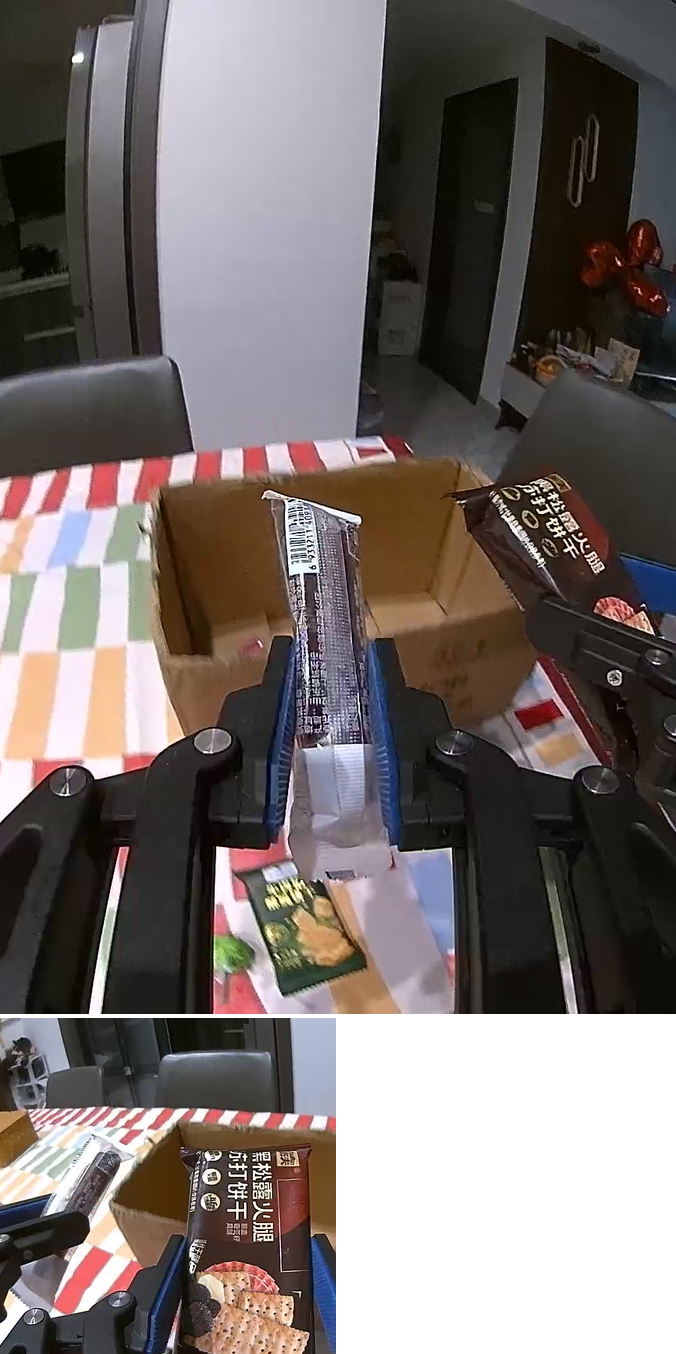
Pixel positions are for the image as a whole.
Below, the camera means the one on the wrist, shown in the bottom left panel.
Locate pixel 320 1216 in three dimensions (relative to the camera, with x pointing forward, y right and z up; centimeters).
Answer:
(33.6, 18.3, -4.0)

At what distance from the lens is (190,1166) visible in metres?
0.137

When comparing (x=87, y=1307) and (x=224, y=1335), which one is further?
(x=87, y=1307)

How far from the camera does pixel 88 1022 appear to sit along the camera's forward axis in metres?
1.856

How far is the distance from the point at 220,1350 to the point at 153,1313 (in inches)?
1.28

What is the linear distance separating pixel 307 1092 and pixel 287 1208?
4.540 feet

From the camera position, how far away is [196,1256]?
0.373ft

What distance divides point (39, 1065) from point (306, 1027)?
6.358 feet

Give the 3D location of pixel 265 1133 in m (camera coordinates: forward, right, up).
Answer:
(0.304, 0.101, 0.055)

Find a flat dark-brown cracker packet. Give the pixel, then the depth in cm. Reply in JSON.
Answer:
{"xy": [248, 1264], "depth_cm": 10.6}

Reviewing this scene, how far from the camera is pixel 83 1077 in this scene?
3.273 ft

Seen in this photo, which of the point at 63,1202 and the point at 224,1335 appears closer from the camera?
the point at 224,1335

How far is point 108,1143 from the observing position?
164 millimetres

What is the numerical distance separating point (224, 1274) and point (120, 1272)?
0.316m

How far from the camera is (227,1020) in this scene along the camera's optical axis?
10.182 feet

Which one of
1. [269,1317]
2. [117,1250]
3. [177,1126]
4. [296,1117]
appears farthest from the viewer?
[296,1117]

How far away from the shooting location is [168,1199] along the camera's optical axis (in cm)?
35.7

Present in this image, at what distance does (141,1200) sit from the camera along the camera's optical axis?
0.311m
